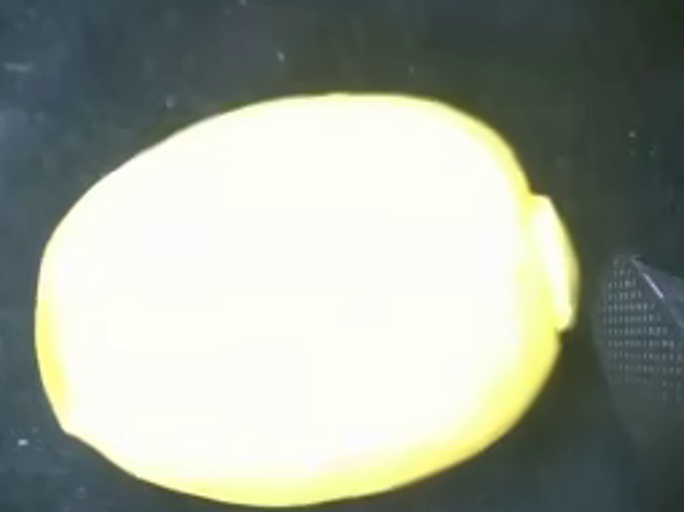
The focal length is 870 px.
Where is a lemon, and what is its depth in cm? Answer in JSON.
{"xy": [296, 408], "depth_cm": 11.7}
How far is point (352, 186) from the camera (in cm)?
11.3
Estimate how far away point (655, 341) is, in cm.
11.2
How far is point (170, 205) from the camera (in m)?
0.118
